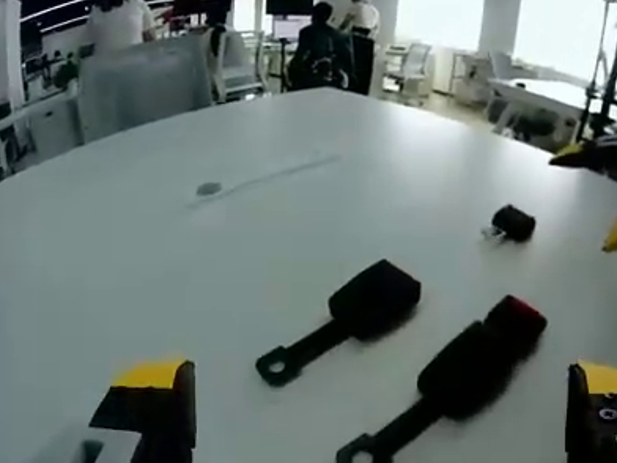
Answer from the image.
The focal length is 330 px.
The surface at (129, 290) is how far from the camera?
A. 2494 mm B. 644 mm C. 327 mm D. 1267 mm
C
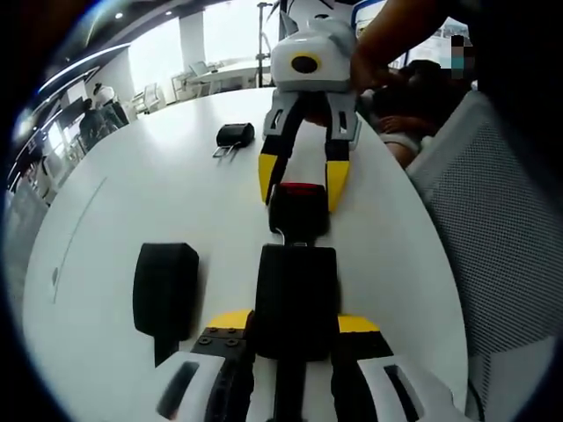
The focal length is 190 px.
The surface at (212, 229) is how far from the camera?
A. 166 mm B. 328 mm C. 1281 mm D. 648 mm
A
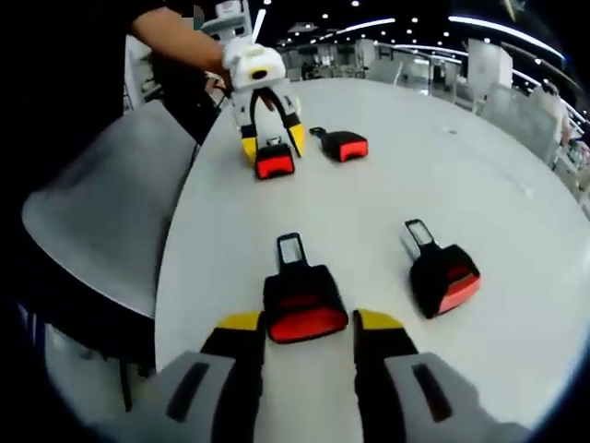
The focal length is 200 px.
The surface at (378, 129) is how far from the camera?
A. 241 mm B. 352 mm
B
